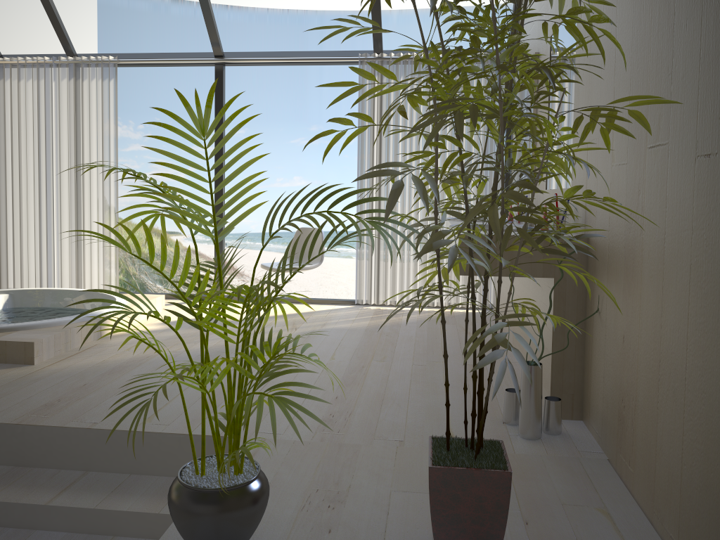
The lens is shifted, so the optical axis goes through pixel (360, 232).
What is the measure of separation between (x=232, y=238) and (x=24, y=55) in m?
10.0

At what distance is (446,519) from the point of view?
60.4 inches

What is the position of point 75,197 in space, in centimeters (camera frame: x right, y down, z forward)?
(-248, -31, 544)

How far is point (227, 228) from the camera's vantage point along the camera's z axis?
1538 mm

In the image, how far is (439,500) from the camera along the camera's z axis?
1530 mm

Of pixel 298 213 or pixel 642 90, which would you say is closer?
pixel 642 90

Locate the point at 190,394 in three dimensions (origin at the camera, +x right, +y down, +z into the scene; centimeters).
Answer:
(-78, 75, 288)

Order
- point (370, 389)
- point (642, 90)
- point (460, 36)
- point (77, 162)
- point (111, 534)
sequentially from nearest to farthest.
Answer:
point (460, 36) → point (642, 90) → point (111, 534) → point (370, 389) → point (77, 162)

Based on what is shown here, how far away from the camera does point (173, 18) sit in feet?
48.2

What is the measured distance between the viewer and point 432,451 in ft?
5.30

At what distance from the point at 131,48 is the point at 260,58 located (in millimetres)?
10470

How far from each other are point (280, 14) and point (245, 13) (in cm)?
84

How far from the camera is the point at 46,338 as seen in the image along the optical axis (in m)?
3.43

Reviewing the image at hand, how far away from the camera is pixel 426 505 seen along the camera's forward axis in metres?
1.87

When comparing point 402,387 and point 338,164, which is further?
point 338,164

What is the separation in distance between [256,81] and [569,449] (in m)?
14.2

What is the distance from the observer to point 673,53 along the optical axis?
1.70 metres

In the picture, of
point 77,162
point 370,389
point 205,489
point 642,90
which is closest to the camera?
point 205,489

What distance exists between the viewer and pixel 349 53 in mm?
5233

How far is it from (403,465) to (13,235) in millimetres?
4732

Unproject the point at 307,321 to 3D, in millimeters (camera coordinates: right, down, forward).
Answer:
(-388, 659, 4605)

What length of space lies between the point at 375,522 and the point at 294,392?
1.82ft

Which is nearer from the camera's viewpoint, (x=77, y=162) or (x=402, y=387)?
(x=402, y=387)
